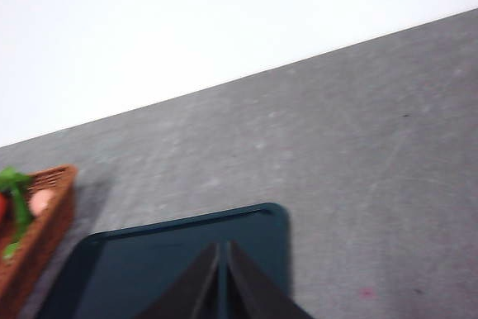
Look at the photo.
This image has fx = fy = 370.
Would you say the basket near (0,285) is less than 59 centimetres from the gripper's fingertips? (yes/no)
yes
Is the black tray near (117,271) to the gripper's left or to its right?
left
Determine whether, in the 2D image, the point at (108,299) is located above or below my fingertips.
below
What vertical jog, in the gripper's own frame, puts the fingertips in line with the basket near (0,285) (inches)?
6.8 inches down
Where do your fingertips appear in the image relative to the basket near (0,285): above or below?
above
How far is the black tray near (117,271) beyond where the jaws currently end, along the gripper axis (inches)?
9.3 inches
